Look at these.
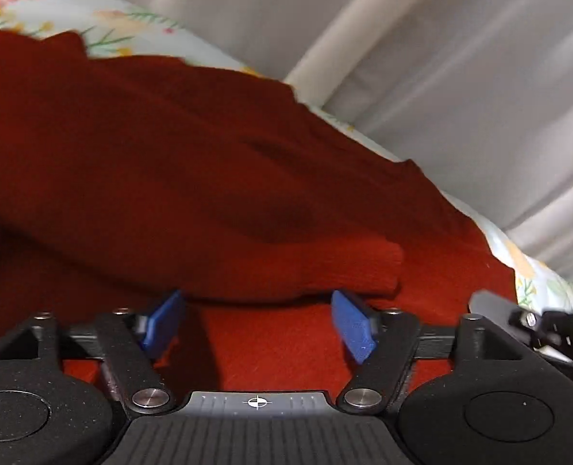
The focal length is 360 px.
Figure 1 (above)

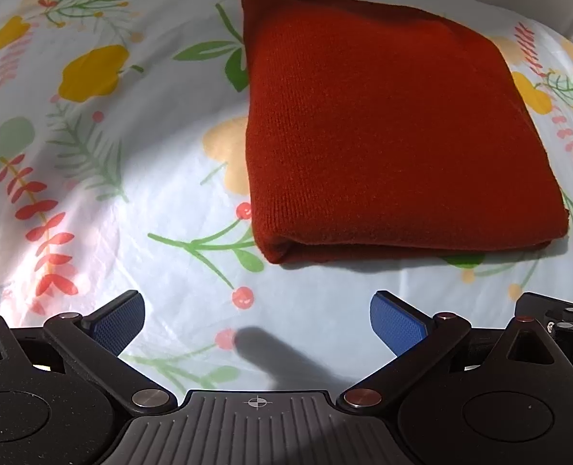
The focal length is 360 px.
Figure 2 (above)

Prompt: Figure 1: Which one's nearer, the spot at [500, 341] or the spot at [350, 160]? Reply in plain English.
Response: That would be the spot at [500, 341].

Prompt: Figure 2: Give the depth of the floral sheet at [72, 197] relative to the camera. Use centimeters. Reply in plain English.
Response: It's roughly 21.2 cm from the lens.

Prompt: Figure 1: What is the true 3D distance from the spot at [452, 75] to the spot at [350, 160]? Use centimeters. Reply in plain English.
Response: It's about 18.4 cm.

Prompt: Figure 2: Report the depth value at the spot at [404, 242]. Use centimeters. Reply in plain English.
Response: 18.8 cm or so.

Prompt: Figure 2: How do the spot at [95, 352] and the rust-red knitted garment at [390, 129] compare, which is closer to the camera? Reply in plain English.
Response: The spot at [95, 352] is the nearer one.

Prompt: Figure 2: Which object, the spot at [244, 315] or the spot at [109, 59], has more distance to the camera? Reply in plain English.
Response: The spot at [109, 59], I'd say.

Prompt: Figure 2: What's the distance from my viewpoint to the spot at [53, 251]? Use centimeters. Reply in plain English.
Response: Somewhere near 19.5 cm.

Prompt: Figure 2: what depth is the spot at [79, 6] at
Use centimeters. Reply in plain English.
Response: Around 29.5 cm.

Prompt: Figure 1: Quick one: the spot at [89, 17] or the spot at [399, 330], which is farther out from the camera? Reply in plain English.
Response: The spot at [89, 17] is the more distant one.

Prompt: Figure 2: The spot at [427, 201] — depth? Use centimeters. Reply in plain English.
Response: I'd estimate 18.3 cm.

